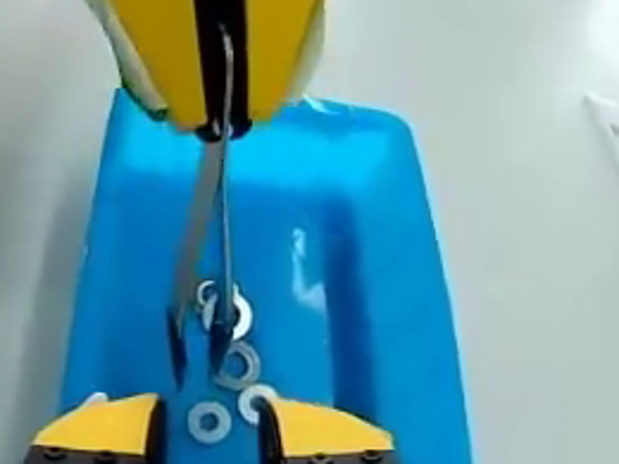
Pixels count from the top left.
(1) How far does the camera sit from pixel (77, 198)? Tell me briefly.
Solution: From the lens, pixel (77, 198) is about 203mm away.
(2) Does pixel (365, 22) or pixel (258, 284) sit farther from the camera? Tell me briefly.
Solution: Measured from the camera, the farther of pixel (365, 22) and pixel (258, 284) is pixel (365, 22).
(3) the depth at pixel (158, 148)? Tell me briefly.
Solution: The z-distance from the camera to pixel (158, 148) is 204mm.
